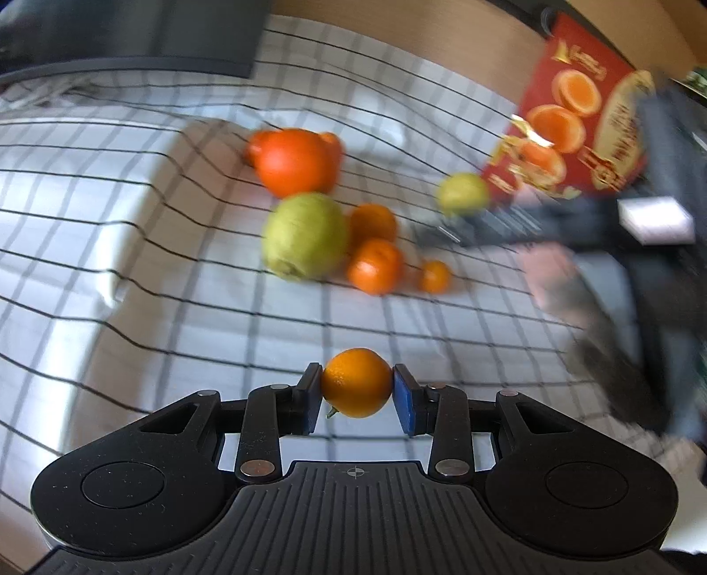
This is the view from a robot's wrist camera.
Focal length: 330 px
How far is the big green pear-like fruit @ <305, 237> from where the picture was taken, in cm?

~21.9 centimeters

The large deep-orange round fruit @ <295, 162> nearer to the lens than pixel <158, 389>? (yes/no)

no

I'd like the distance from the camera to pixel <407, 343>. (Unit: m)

~0.251 meters

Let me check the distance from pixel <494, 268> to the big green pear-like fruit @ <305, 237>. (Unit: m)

~0.244 meters

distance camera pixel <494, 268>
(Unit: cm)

~36.4 centimeters

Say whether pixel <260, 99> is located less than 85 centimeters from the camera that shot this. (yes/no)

yes

